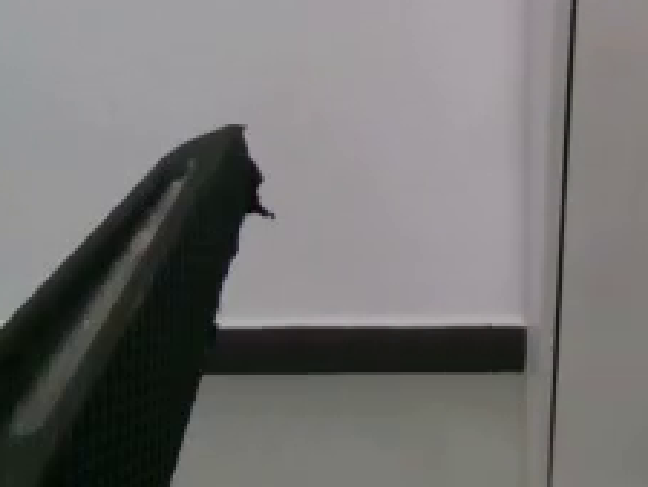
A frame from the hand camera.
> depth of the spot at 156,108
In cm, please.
The camera is 81.2 cm from the spot at 156,108.
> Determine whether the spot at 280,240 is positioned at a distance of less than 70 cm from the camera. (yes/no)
No
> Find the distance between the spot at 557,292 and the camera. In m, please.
That's 0.546 m.
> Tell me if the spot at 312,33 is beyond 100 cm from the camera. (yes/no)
No
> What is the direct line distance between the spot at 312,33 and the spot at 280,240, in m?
The distance is about 0.219 m.
